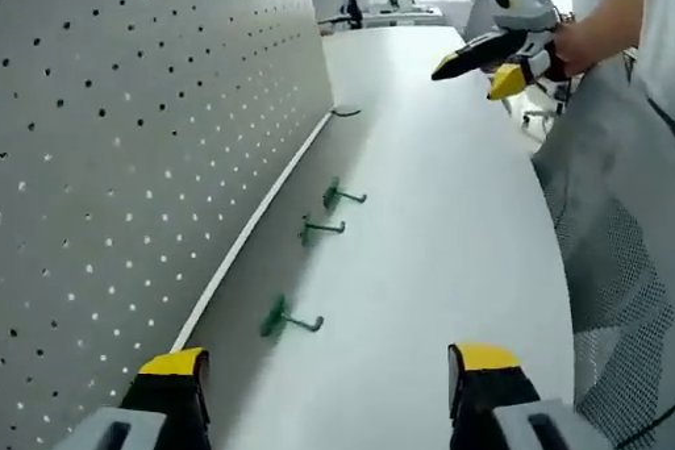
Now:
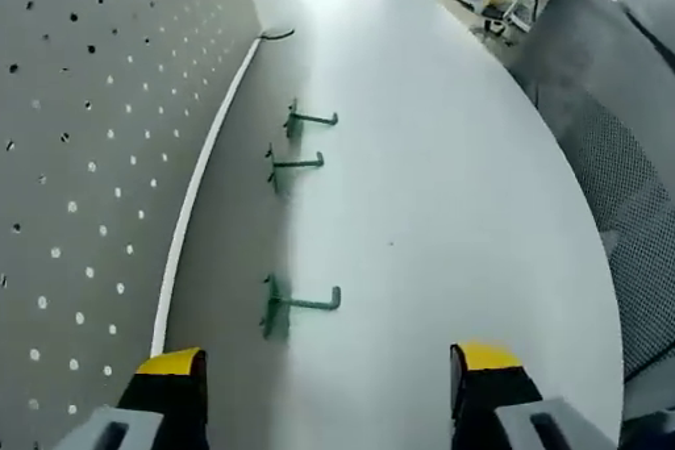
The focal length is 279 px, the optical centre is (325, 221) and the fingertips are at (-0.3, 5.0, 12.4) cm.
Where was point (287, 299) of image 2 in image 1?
[286, 316]
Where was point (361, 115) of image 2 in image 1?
[391, 194]
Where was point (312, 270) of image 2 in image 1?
[310, 302]
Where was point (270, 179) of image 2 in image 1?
[300, 235]
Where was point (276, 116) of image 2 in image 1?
[320, 190]
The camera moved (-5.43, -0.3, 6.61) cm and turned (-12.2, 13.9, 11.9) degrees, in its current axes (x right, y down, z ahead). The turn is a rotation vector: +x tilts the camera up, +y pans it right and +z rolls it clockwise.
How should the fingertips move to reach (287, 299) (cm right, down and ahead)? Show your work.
Match in image 1: (286, 316)
Lens distortion: small
Corrected for the turn = (286, 316) rotated by (12.2, -13.9, -11.9) degrees = (232, 270)
Parallax in x = 232 - 287 = -55 px
Pixels from centre = 232 - 325 = -93 px
Depth = (focal length * move right - pixels from centre * move ahead) / parallax = (279 * (-5.43) - (-93) * 6.61) / (-55) = (-1514.97 - (-614.73)) / (-55) = -900.24 / (-55) = 16.4 cm
Right of the camera ≈ -2.3 cm
Down from the camera ≈ 4.7 cm
Offset = (right, down, depth) - fingertips = (-2.3, 4.7, 16.4) - (-0.3, 5.0, 12.4) = (-2.0, -0.3, 4.0) cm
Between the fingers? no
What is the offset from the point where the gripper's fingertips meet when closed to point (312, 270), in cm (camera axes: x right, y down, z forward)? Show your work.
Match in image 1: (310, 302)
Lens distortion: small
Corrected for the turn = (310, 302) rotated by (12.2, -13.9, -11.9) degrees = (253, 251)
Parallax in x = 253 - 312 = -59 px
Pixels from centre = 253 - 325 = -72 px
Depth = (focal length * move right - pixels from centre * move ahead) / parallax = (279 * (-5.43) - (-72) * 6.61) / (-59) = (-1514.97 - (-475.92)) / (-59) = -1039.05 / (-59) = 17.6 cm
Right of the camera = (x - centre x) * depth / focal length = (312 - 325) * 17.6 / 279 = -0.8 cm
Down from the camera = (y - centre y) * depth / focal length = (270 - 221) * 17.6 / 279 = 3.1 cm
Offset = (right, down, depth) - fingertips = (-0.8, 3.1, 17.6) - (-0.3, 5.0, 12.4) = (-0.5, -1.9, 5.2) cm
Between the fingers? no
